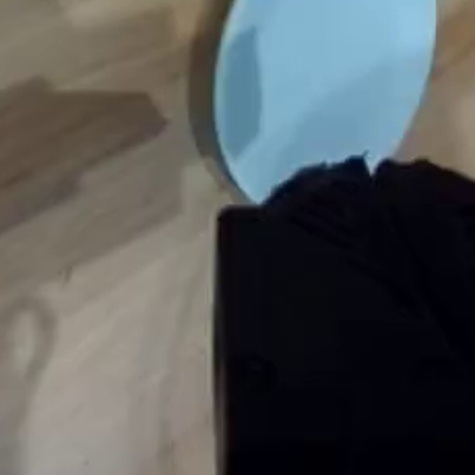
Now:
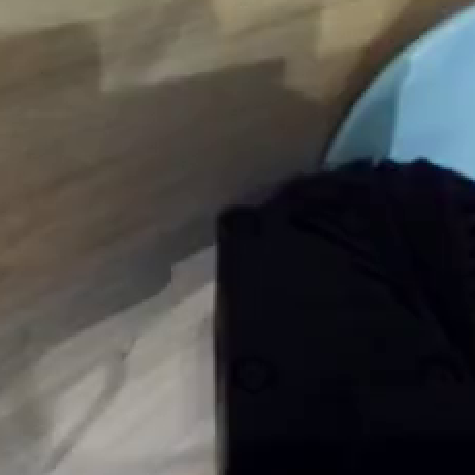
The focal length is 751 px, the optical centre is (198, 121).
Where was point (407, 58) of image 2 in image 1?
[237, 5]
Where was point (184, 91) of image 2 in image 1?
[36, 55]
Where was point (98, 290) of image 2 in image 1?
[16, 223]
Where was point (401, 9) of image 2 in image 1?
out of view
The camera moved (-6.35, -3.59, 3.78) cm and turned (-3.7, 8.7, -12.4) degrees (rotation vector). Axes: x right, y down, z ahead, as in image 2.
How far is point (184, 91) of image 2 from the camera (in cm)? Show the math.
In image 1: (36, 55)
Lens distortion: small
Without the rotation = (36, 55) rotated by (3.7, -8.7, 12.4) degrees = (-65, -46)
Parallax in x = -65 - 184 = -249 px
Pixels from centre = -65 - 198 = -263 px
Depth = (focal length * move right - pixels from centre * move ahead) / parallax = (751 * (-6.35) - (-263) * 3.78) / (-249) = (-4768.85 - (-994.14)) / (-249) = -3774.71 / (-249) = 15.2 cm
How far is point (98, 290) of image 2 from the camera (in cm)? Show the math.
In image 1: (16, 223)
Lens distortion: small
Without the rotation = (16, 223) rotated by (3.7, -8.7, 12.4) degrees = (-122, 122)
Parallax in x = -122 - 98 = -220 px
Pixels from centre = -122 - 198 = -320 px
Depth = (focal length * move right - pixels from centre * move ahead) / parallax = (751 * (-6.35) - (-320) * 3.78) / (-220) = (-4768.85 - (-1209.6)) / (-220) = -3559.25 / (-220) = 16.2 cm
